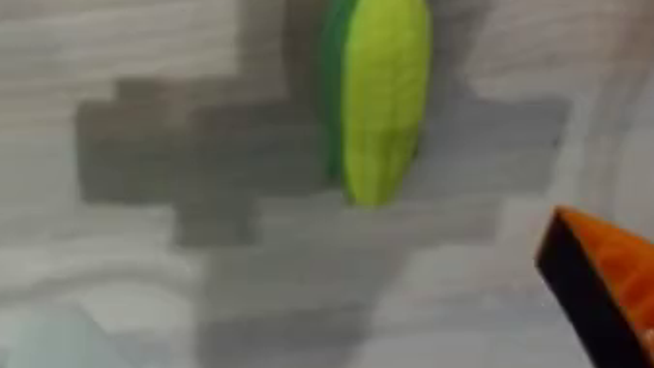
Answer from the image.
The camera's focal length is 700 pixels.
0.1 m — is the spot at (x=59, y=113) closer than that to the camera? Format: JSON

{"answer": false}

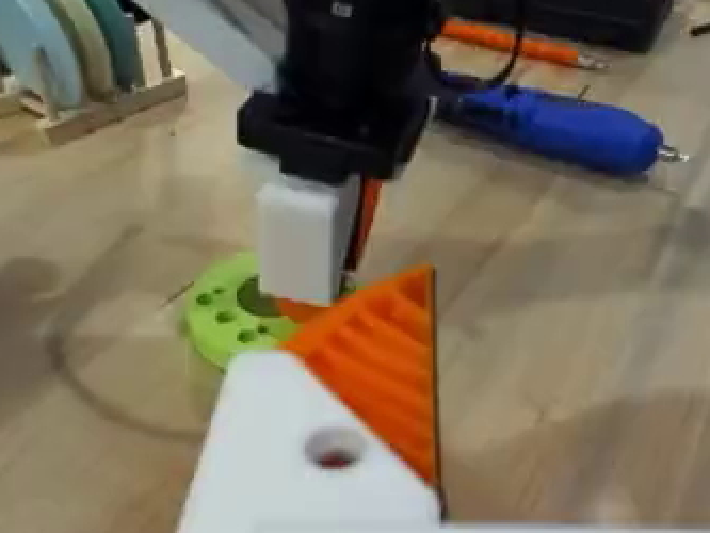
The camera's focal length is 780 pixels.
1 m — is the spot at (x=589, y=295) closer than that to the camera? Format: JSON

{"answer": true}

